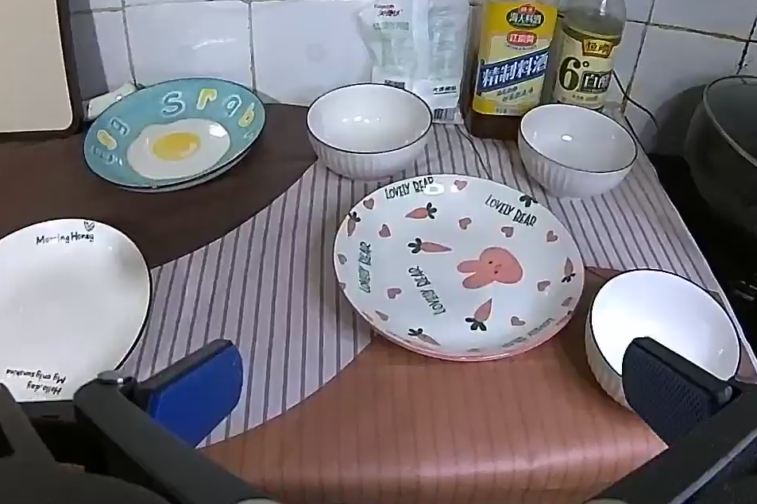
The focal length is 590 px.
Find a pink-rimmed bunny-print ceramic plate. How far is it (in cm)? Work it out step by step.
Location: (461, 268)
Endpoints: (335, 267), (582, 267)
Size in the image = 582 - 335 = 247 px
Physical size ~ 20.6 cm
Distance from the camera = focal length * physical size / size in the image = 590 * 20.6 / 247 = 49.2 cm
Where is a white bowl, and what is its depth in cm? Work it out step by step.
Location: (368, 132)
Endpoints: (308, 131), (429, 131)
Size in the image = 429 - 308 = 121 px
Physical size ~ 12.1 cm
Distance from the camera = focal length * physical size / size in the image = 590 * 12.1 / 121 = 59.0 cm
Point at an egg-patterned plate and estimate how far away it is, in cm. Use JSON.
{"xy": [169, 136], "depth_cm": 60.6}
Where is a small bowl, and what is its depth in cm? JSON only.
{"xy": [575, 143], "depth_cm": 62.4}
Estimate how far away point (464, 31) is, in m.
0.636
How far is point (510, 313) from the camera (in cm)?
46.8
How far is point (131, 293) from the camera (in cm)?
42.2
